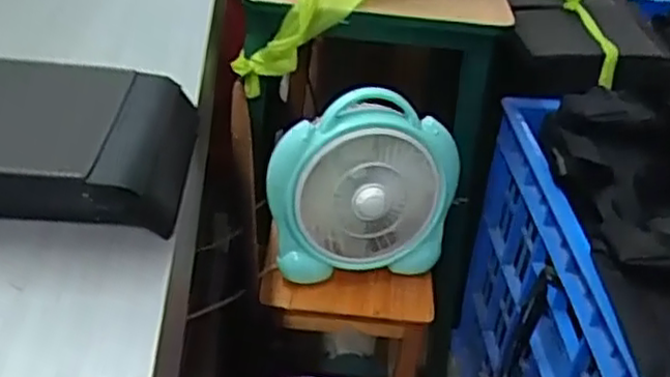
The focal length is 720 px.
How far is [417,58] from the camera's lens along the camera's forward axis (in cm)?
111.2

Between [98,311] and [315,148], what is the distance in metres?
0.412

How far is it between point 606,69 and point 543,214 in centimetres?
29.8

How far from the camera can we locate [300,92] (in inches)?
53.63

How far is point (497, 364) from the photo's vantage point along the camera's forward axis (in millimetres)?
1096

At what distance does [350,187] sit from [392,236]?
97mm

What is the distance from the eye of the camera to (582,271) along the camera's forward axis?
789 mm

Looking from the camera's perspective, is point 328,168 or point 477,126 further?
point 477,126

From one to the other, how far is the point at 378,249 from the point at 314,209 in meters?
0.113

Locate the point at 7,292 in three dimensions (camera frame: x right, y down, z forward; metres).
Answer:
(-0.213, 0.068, 0.479)

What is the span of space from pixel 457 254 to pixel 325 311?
0.340m

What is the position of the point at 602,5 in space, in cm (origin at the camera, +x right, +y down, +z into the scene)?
(42.8, -29.3, 114.5)

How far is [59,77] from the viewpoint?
589mm

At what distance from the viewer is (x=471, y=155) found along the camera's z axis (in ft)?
3.466

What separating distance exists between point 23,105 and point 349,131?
0.362 m

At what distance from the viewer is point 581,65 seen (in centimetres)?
105.9

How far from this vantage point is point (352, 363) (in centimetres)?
129.8

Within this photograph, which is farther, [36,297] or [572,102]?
[572,102]

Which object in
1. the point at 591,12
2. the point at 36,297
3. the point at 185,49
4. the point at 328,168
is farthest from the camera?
the point at 591,12

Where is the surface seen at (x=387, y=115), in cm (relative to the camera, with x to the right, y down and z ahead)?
(6.3, -8.6, 84.8)

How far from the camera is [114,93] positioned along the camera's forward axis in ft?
1.971

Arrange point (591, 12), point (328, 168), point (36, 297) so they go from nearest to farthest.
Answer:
point (36, 297) → point (328, 168) → point (591, 12)
